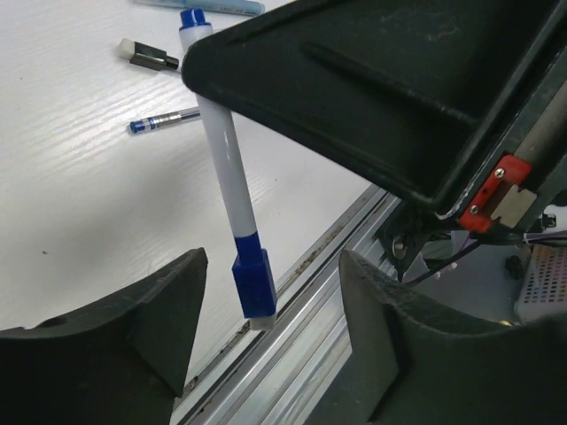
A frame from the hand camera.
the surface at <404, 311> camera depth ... 8 centimeters.
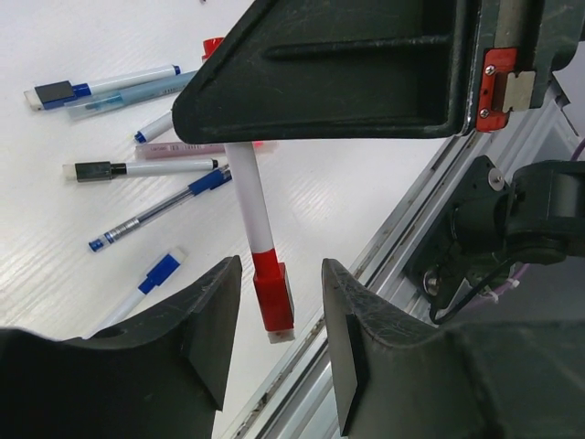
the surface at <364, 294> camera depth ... 10 centimeters.
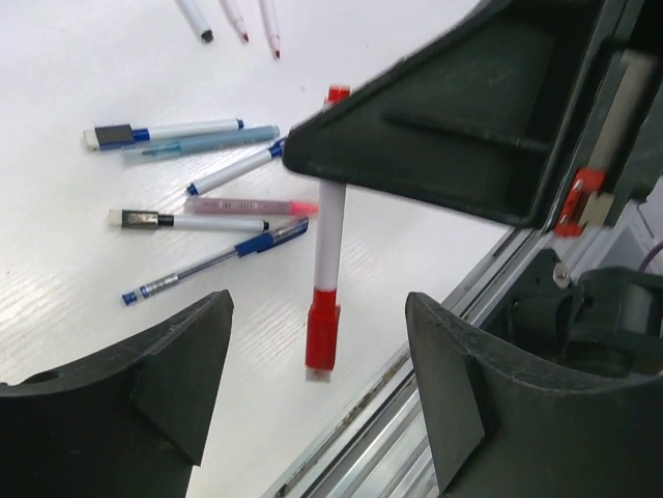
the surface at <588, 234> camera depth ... 51 centimeters.
